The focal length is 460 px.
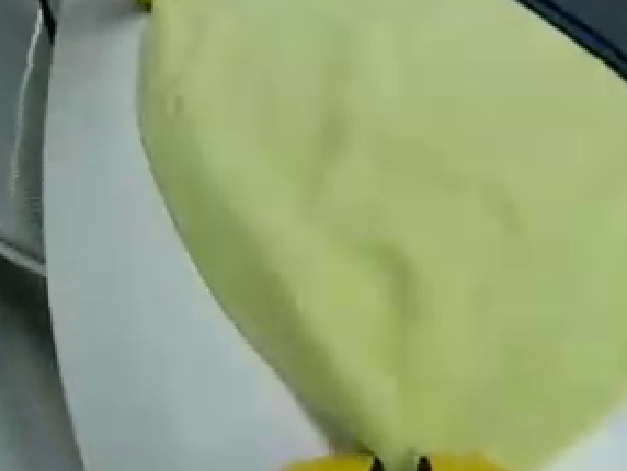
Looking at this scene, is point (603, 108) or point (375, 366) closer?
point (375, 366)

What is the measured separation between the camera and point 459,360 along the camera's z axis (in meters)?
0.13

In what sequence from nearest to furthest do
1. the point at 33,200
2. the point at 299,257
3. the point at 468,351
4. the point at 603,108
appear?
1. the point at 468,351
2. the point at 299,257
3. the point at 603,108
4. the point at 33,200

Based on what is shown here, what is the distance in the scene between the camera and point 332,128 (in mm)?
186

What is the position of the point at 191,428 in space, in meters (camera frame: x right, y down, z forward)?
(-0.038, 0.056, 0.126)

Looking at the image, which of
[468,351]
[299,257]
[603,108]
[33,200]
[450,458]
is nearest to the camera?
[450,458]

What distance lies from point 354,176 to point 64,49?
0.778 ft

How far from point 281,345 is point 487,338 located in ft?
0.20

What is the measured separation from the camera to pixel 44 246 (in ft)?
0.57

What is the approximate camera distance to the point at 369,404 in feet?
0.40

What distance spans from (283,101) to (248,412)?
131mm

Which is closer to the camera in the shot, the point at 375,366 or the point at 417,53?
the point at 375,366

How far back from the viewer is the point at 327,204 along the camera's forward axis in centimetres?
16.3

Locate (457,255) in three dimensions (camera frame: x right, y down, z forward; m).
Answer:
(0.047, 0.007, 0.146)

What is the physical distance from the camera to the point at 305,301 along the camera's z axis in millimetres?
143

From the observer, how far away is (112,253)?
16.6 centimetres

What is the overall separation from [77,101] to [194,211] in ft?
0.40

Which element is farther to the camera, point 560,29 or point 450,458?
point 560,29

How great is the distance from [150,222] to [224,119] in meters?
0.06

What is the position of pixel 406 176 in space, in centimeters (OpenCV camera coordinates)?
(3.4, -2.2, 16.7)

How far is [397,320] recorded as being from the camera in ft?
0.45

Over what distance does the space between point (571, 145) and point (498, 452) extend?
127mm

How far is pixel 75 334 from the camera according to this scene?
0.492ft
